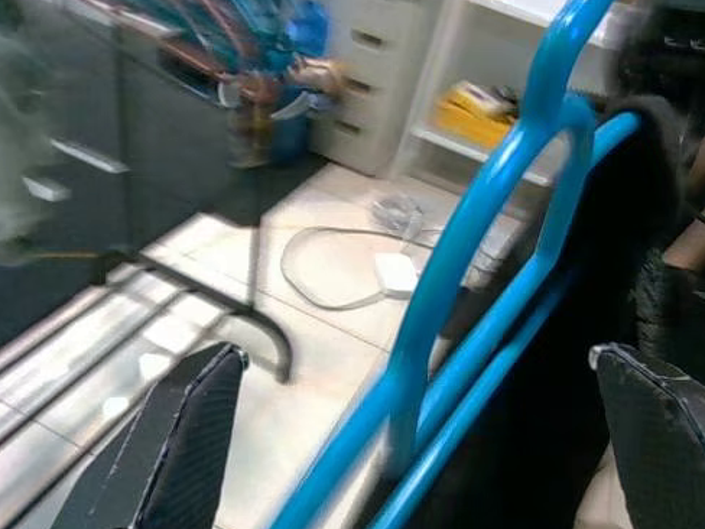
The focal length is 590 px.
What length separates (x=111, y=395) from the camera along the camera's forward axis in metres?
0.96

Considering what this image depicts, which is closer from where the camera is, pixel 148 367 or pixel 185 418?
pixel 185 418

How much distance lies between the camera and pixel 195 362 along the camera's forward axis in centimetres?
9.8

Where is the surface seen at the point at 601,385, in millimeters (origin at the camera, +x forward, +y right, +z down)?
(108, 47, 23)

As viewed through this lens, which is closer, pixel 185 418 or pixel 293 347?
pixel 185 418

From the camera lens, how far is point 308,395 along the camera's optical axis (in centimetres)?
103.7

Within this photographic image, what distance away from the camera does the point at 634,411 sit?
0.09m

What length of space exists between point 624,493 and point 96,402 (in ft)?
3.23

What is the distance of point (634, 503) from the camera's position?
88 mm

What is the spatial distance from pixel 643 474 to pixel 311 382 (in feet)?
3.28

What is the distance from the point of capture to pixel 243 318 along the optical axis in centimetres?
108.3

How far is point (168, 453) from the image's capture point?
0.243 feet

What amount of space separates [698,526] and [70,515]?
3.07 inches

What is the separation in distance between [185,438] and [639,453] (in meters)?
0.07

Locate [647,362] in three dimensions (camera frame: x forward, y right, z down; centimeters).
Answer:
(9.5, 4.9, 1.6)

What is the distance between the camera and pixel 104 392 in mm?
962
